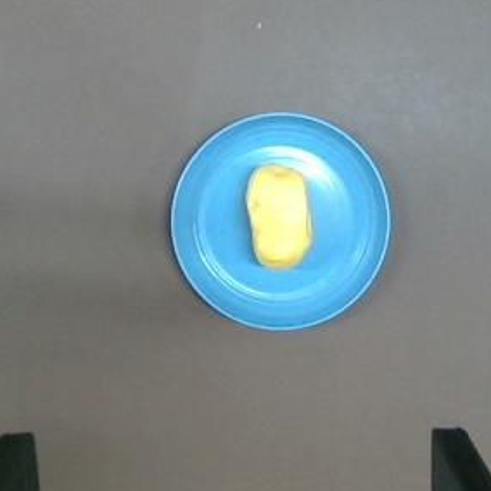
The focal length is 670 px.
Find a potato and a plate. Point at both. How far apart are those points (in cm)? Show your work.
Potato: at (279, 215), depth ≈ 57.5 cm
Plate: at (215, 274), depth ≈ 61.9 cm
Gap in the image plane ≈ 8.1 cm
Depth gap = 61.9 - 57.5 = 4.4 cm
Total distance = √(gap in the image plane² + depth gap²) = √(8.1² + 4.4²) = 9.2 cm
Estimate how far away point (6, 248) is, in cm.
62.6
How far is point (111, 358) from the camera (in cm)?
63.6
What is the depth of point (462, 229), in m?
0.629
